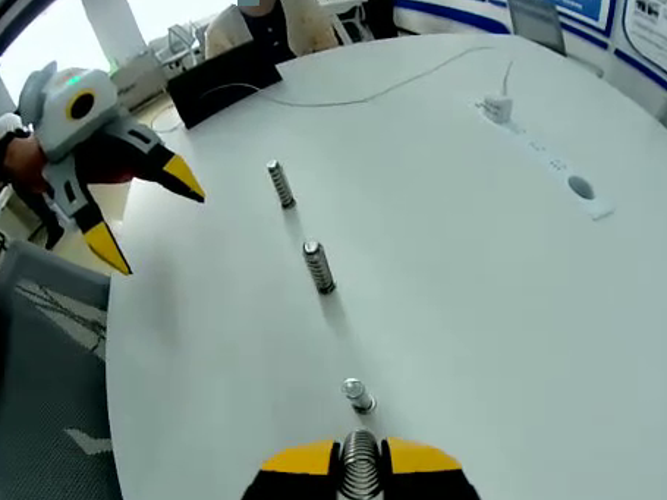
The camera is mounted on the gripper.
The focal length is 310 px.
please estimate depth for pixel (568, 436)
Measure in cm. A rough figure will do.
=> 15cm
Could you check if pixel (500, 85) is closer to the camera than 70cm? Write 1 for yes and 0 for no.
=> 1
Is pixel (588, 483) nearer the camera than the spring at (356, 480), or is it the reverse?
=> the spring at (356, 480)
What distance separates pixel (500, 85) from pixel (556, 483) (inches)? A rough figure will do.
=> 24in
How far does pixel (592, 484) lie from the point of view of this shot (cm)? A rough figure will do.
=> 11cm
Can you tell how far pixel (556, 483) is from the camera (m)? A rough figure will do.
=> 0.13m
